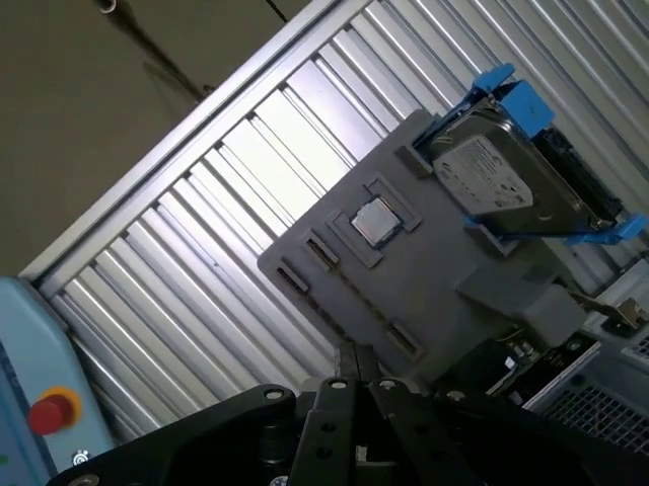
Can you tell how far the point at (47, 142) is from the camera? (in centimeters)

~109 cm.

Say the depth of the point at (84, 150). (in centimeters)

~109 cm.

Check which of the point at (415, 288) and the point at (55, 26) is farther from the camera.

The point at (55, 26).

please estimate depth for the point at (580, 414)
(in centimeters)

~28 cm.

